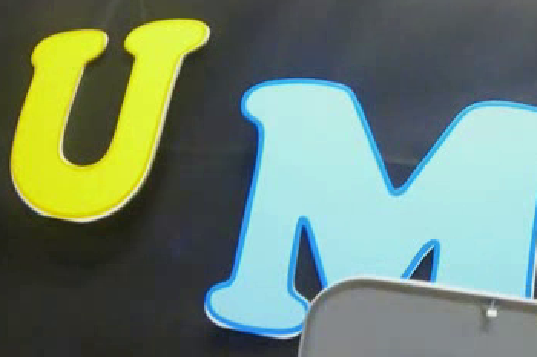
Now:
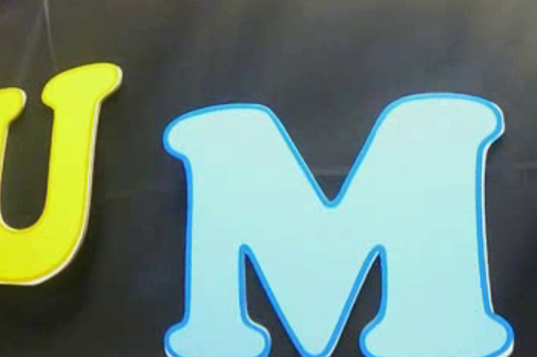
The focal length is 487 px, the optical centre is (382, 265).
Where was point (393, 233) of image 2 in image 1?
[450, 230]
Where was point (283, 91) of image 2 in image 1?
[366, 75]
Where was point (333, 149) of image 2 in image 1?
[406, 139]
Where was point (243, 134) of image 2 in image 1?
[321, 110]
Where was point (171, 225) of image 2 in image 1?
[233, 187]
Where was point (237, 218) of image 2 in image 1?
[301, 190]
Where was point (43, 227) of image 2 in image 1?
[103, 168]
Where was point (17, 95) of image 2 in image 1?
[99, 38]
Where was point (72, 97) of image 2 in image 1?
[156, 48]
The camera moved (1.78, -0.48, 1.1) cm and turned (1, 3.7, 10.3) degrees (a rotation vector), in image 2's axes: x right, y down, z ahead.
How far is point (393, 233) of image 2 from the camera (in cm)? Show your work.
Same point in image 1: (450, 230)
Lens distortion: small
Corrected for the turn = (450, 230) rotated by (-1, -3.7, -10.3) degrees = (412, 230)
Parallax in x = 412 − 393 = 19 px
Pixels from centre = 412 − 382 = 30 px
Depth = (focal length × move right − pixels from centre × move ahead) ÷ parallax = (487 × 1.78 − 30 × 1.1) ÷ 19 = (866.86 − 33) ÷ 19 = 833.86 ÷ 19 = 43.9 cm
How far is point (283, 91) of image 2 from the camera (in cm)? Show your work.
Same point in image 1: (366, 75)
Lens distortion: too large to triangulate
Depth by eye ≈ 46.1 cm
